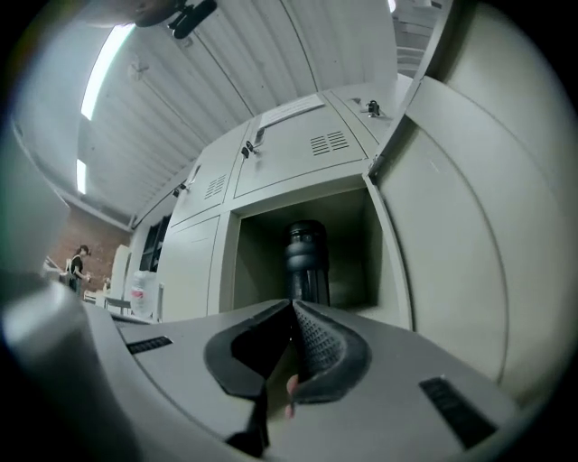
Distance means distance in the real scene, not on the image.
As the crow flies, the spot at pixel (170, 242) to the spot at pixel (289, 122) is fifty centimetres.
Between the spot at pixel (289, 122) and the spot at pixel (252, 128), the one that lies farther from the camera is the spot at pixel (252, 128).
The spot at pixel (359, 184) sits twenty centimetres from the camera.
The spot at pixel (170, 242) sits thirty-four centimetres from the camera.
Measured from the camera, the spot at pixel (309, 154) is twenty-four centimetres away.
By my estimate, the spot at pixel (306, 155) is twenty-four centimetres from the camera.
From the viewpoint of this photo, the spot at pixel (172, 270) is twenty-eight centimetres away.
